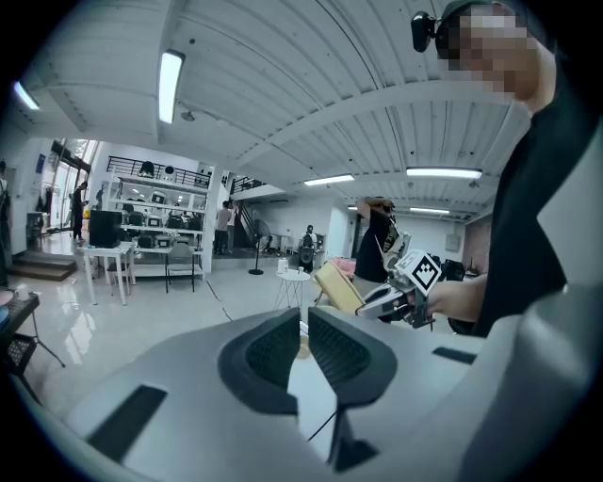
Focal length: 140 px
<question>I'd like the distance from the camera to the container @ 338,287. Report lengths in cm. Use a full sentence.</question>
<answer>From the viewpoint of this photo, the container @ 338,287 is 31.1 cm away.</answer>
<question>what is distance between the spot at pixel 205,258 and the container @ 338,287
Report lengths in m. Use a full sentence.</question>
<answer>The segment joining the spot at pixel 205,258 and the container @ 338,287 has a length of 3.395 m.</answer>
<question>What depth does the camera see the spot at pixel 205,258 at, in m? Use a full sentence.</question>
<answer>Looking through the camera, the spot at pixel 205,258 is about 2.831 m away.</answer>
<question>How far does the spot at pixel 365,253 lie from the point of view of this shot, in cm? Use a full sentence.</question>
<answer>The spot at pixel 365,253 lies at roughly 133.7 cm from the camera.</answer>
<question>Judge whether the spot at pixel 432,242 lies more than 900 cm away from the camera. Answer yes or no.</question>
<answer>no</answer>
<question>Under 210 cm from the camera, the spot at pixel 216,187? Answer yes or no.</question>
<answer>no</answer>
